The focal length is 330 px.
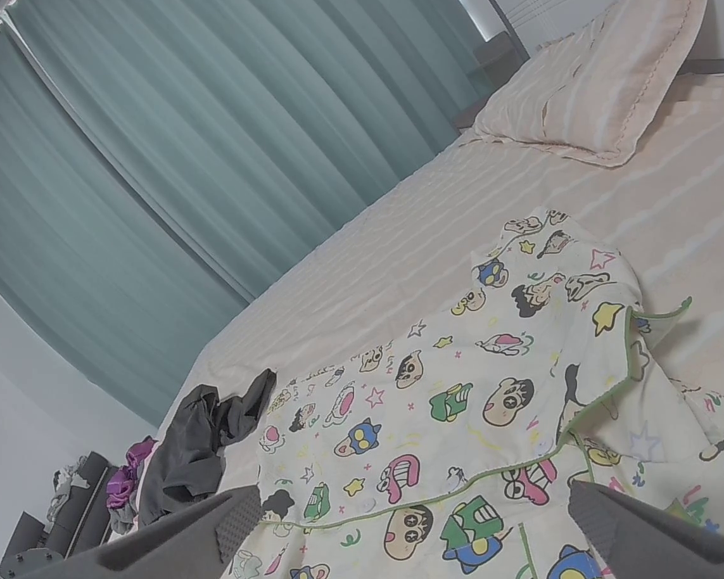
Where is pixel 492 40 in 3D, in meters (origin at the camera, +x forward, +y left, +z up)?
(1.154, -0.512, 1.079)

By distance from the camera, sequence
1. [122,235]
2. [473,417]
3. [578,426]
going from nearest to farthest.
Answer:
[578,426] → [473,417] → [122,235]

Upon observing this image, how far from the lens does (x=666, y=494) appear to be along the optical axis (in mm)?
95

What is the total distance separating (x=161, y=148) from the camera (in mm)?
1498

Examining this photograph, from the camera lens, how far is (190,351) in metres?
2.04

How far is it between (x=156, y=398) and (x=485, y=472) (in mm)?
2727

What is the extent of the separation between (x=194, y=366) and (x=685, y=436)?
1.73 metres

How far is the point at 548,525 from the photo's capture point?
0.489 feet

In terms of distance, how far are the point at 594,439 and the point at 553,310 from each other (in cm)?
12.2

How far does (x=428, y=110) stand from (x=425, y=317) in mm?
1398

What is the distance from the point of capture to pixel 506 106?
0.75 meters

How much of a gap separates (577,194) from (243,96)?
5.007 ft

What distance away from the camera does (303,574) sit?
0.790ft

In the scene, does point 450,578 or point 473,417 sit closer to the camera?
point 450,578

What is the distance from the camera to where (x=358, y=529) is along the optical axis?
0.788 ft

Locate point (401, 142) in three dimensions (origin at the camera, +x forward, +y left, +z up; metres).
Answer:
(1.504, -0.173, 0.703)

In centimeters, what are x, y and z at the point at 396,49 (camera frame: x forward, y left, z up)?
(134.6, -12.6, 111.2)

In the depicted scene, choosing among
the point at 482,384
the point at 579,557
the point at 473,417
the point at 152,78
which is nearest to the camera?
the point at 579,557

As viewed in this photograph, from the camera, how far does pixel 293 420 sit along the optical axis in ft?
1.52

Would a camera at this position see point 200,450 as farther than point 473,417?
Yes

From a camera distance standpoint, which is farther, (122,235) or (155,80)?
(122,235)

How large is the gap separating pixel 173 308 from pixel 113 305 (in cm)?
46.3

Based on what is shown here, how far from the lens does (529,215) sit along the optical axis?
16.54 inches
